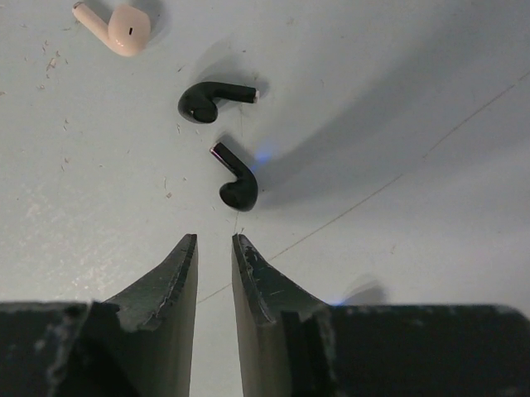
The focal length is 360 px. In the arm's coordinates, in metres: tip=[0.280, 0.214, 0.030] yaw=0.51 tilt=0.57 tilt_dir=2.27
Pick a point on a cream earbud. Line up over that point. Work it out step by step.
Cream earbud: pixel (123, 35)
Going straight down, the gripper lands at: (219, 224)
Gap right in the picture ≈ -0.033 m
Gap up in the picture ≈ 0.080 m
Picture right, in the arm's axes = (cos(yaw), sin(yaw)) = (cos(0.51), sin(0.51)) = (0.873, 0.488)
Picture up, in the arm's axes = (-sin(yaw), cos(yaw)) = (-0.488, 0.873)
Move = gap right * picture right + gap up * picture up = -0.033 * (0.873, 0.488) + 0.080 * (-0.488, 0.873) = (-0.068, 0.054) m
Target = tip + move = (0.280, 0.214) + (-0.068, 0.054) = (0.212, 0.268) m
Length of the move = sqrt((-0.068)^2 + 0.054^2) = 0.087 m
Already lined up (within 0.02 m)? 0.087 >= 0.02, so no
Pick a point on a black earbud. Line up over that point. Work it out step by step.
Black earbud: pixel (240, 190)
Going straight down, the gripper lands at: (219, 224)
Gap right in the picture ≈ 0.010 m
Gap up in the picture ≈ 0.021 m
Picture right, in the arm's axes = (cos(yaw), sin(yaw)) = (cos(0.51), sin(0.51)) = (0.873, 0.488)
Picture up, in the arm's axes = (-sin(yaw), cos(yaw)) = (-0.488, 0.873)
Move = gap right * picture right + gap up * picture up = 0.010 * (0.873, 0.488) + 0.021 * (-0.488, 0.873) = (-0.002, 0.023) m
Target = tip + move = (0.280, 0.214) + (-0.002, 0.023) = (0.278, 0.237) m
Length of the move = sqrt((-0.002)^2 + 0.023^2) = 0.023 m
Already lined up (within 0.02 m)? 0.023 >= 0.02, so no
